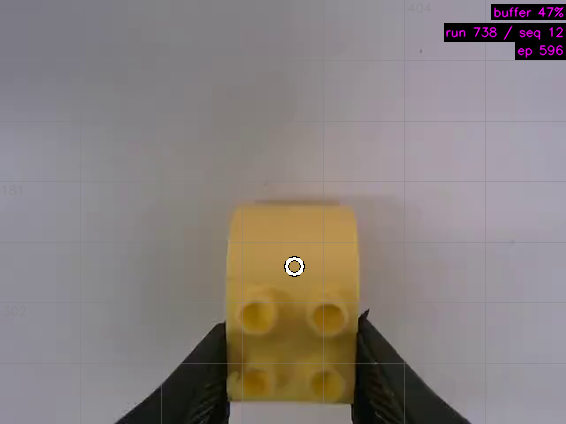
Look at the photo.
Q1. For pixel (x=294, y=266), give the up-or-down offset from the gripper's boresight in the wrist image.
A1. up 1.0 inches

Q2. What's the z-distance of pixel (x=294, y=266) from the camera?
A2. about 3.3 inches

